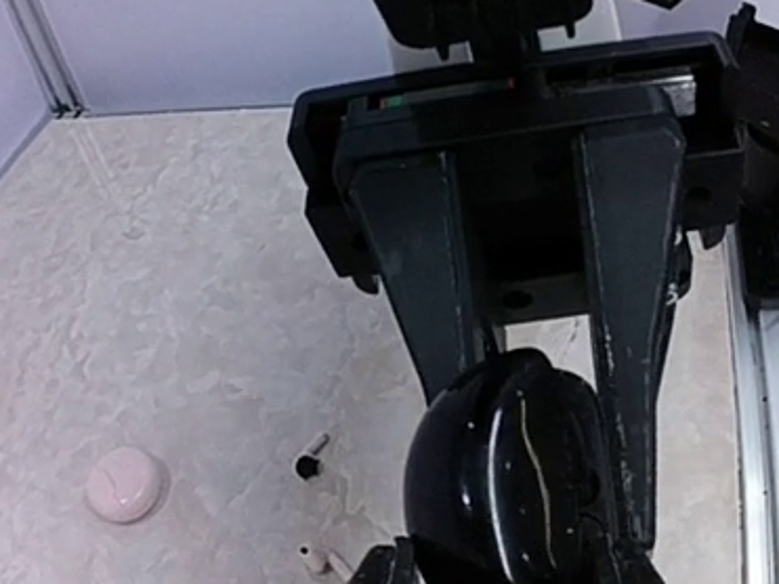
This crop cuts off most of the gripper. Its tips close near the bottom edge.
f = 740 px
Test item: indicate whether the small pale round puck at pixel (124, 486) is located left or right of the gripper.
=> left
Project the fingertip-to-small pale round puck at pixel (124, 486) vector onto the approach axis: how long is it?
=> 20.5 cm
